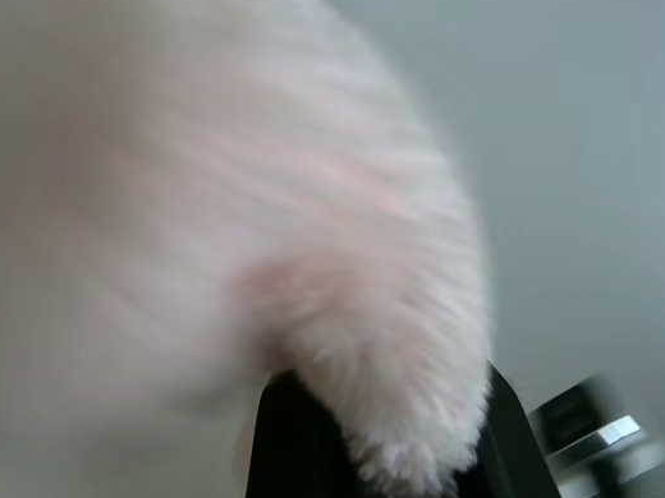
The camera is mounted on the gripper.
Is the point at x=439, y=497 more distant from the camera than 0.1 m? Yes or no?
No
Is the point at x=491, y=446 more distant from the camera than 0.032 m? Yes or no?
Yes
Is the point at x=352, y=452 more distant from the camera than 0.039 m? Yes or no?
Yes
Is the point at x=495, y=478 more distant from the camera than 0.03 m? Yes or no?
Yes
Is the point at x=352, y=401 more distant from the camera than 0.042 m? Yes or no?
Yes
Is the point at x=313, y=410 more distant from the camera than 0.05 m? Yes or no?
Yes
